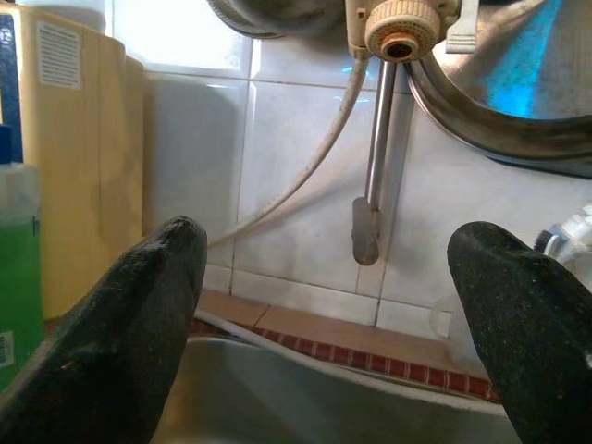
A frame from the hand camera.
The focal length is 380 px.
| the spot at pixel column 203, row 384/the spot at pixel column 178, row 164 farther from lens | the spot at pixel column 178, row 164 |
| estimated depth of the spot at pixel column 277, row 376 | 0.398 meters |
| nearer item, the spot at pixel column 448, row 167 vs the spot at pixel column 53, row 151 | the spot at pixel column 53, row 151 |
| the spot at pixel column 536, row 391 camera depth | 0.067 meters |
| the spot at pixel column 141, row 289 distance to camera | 0.065 meters |
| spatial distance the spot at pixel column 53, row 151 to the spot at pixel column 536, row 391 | 0.369 meters |
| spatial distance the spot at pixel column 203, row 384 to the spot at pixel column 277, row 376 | 0.084 meters |
